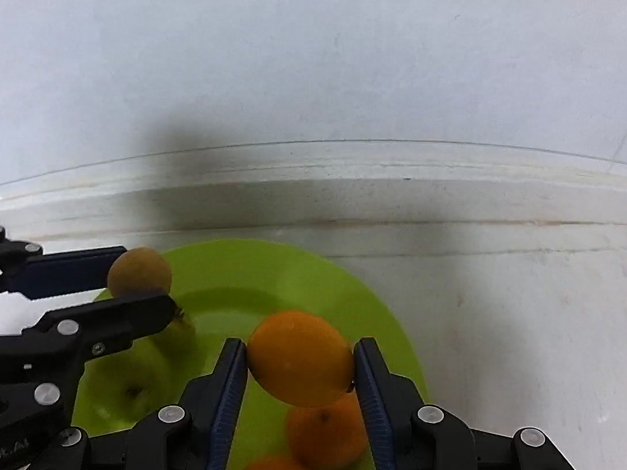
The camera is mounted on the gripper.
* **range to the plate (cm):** 22
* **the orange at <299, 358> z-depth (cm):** 11
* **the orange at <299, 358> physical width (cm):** 4
